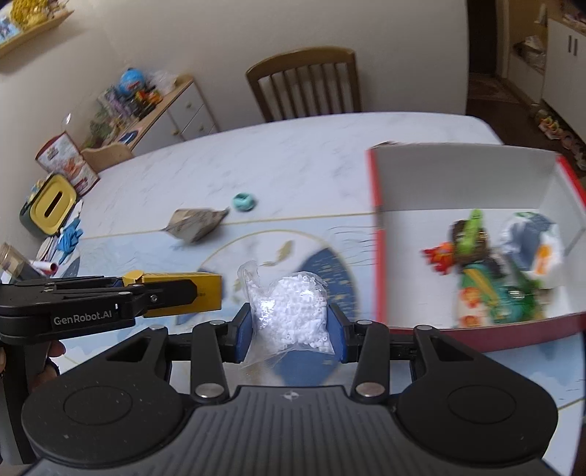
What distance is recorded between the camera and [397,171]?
0.311 meters

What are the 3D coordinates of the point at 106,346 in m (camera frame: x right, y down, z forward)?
(-0.304, 0.169, 0.356)

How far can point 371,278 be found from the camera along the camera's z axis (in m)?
0.320

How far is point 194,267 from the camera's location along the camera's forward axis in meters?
0.404

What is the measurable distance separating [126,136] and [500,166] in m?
1.098

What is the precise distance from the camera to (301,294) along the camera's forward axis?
13.7 cm

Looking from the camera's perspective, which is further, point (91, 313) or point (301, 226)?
point (301, 226)

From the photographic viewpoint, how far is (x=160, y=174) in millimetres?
616

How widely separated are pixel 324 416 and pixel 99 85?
4.680 feet

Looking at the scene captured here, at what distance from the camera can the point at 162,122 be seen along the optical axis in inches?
35.57

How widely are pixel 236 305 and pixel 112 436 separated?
31.6 cm

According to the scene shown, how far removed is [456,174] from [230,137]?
51.1 centimetres

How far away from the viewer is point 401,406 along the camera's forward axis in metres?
0.049

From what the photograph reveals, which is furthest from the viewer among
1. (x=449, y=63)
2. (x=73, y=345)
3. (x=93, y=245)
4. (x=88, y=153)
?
(x=449, y=63)

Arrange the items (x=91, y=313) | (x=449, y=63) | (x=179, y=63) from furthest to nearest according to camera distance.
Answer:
(x=179, y=63), (x=449, y=63), (x=91, y=313)

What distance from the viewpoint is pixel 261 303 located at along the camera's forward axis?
13.6cm

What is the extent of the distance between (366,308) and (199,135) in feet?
3.806

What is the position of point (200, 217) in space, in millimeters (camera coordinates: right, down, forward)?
(-129, -39, 379)

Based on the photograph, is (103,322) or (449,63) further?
(449,63)

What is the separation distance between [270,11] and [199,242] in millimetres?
1026

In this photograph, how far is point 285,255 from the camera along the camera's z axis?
0.373m

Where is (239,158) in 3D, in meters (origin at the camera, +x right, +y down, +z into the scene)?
(-0.106, -0.178, 0.547)

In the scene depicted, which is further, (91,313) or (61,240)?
(61,240)
